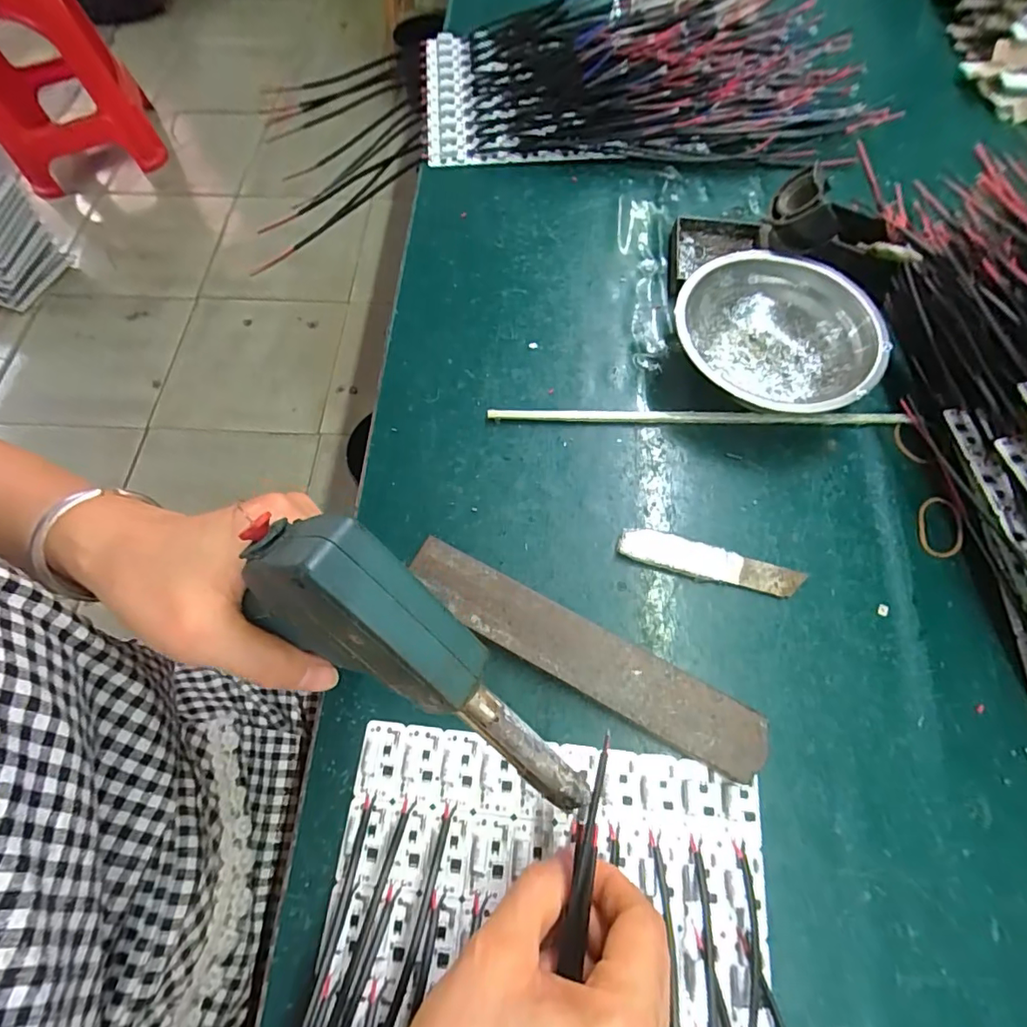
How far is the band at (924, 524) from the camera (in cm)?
30.6
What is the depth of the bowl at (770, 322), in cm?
34.1
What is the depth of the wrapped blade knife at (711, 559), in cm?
29.8
